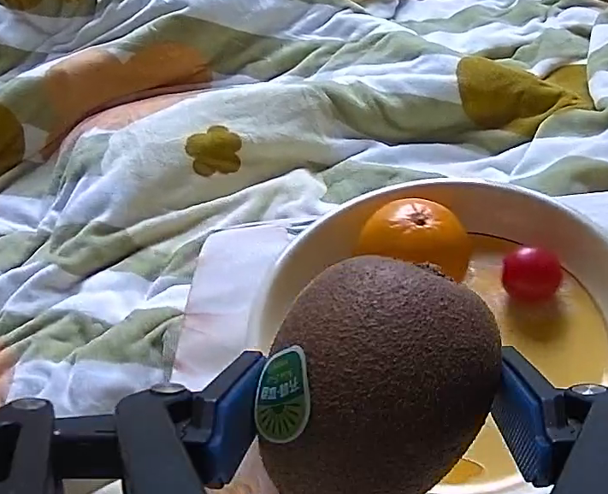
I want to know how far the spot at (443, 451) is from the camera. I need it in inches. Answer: about 4.7 inches
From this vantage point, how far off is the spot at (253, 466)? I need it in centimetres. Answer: about 28.4 centimetres
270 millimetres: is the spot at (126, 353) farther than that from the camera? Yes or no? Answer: yes
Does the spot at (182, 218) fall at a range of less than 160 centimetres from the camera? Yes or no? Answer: yes
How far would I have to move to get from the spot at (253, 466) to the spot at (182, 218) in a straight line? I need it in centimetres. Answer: about 43.2 centimetres
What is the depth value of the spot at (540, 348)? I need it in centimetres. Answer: about 29.7 centimetres
